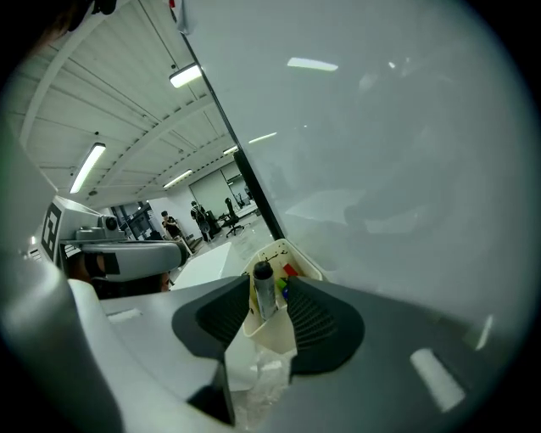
**Depth reading at the point at 184,252? A rough figure will do.**
approx. 0.11 m

**Which is the more faraway one, the point at 252,242 or the point at 286,244?**
the point at 252,242

**i need the depth for the point at 286,248
A rough figure will do.**
approx. 0.22 m

**distance camera the point at 195,135
A rough figure will do.**
approx. 2.57 m

**am i right that the point at 210,273 is further from camera than the point at 283,264
Return a boolean.**
true

